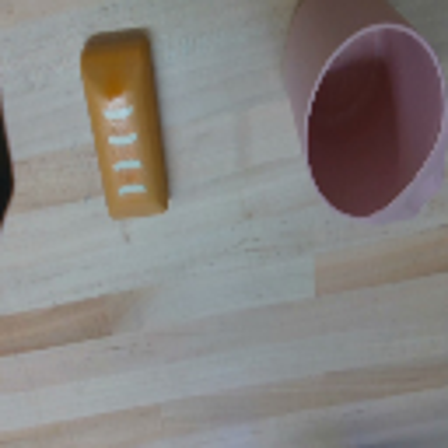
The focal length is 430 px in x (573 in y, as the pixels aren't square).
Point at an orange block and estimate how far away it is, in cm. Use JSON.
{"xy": [127, 124], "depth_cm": 30.2}
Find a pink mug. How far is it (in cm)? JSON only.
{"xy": [369, 120], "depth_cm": 31.3}
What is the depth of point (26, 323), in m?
0.40
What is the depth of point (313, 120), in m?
0.33
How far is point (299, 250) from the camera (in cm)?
37.9
